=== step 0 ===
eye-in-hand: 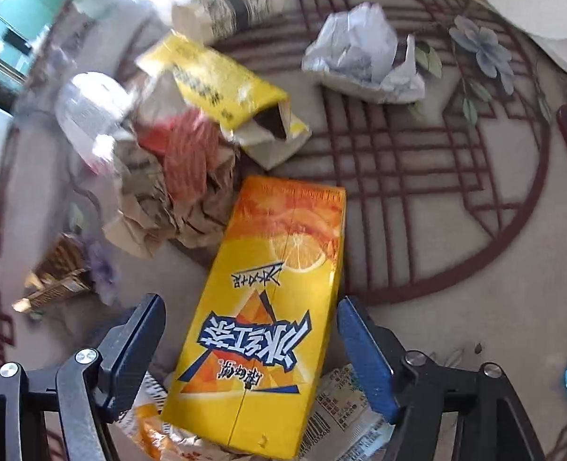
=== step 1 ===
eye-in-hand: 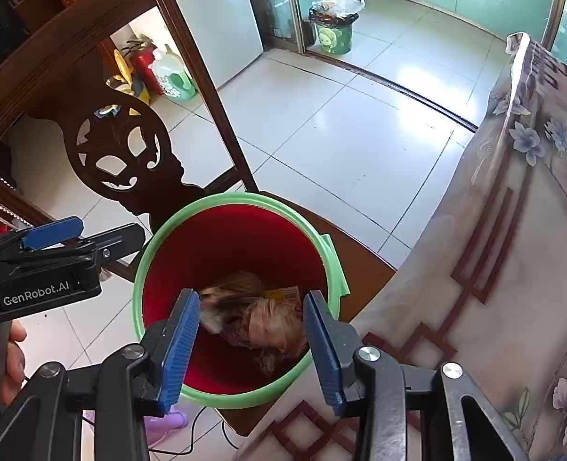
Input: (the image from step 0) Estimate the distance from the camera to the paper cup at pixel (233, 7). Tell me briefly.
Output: Depth: 18.7 cm.
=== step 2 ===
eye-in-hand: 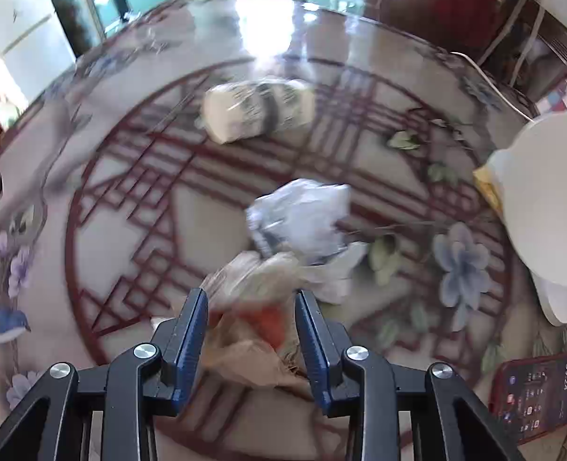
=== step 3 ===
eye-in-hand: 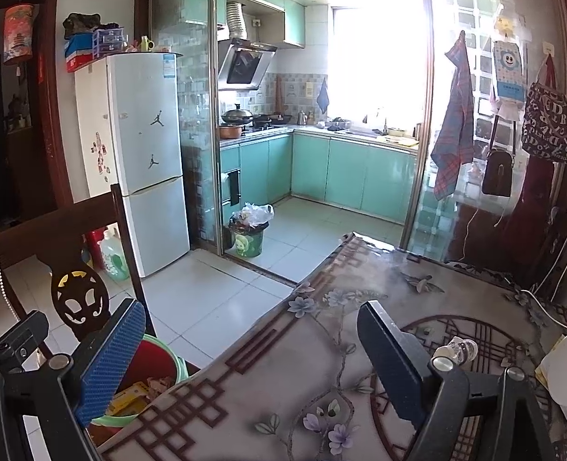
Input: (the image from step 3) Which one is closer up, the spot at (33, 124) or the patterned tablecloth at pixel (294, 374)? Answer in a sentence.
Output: The patterned tablecloth at pixel (294, 374) is closest.
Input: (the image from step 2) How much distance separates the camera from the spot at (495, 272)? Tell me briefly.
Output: Roughly 20.4 cm.
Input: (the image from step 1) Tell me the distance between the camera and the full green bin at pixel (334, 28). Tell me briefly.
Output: Close to 129.8 cm.
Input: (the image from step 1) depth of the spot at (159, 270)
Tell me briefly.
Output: 35.1 cm or so.
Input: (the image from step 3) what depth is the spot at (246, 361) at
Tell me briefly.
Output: Around 46.9 cm.
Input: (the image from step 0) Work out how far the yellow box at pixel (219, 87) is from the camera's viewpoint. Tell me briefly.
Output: 15.5 cm.
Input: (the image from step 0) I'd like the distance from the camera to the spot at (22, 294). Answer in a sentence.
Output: Its depth is about 21.9 cm.
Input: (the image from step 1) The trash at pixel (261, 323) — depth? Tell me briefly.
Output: About 40.6 cm from the camera.
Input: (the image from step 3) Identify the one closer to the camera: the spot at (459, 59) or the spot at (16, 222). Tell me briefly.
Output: Going with the spot at (459, 59).
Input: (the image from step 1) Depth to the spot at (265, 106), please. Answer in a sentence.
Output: The spot at (265, 106) sits about 134.9 cm away.
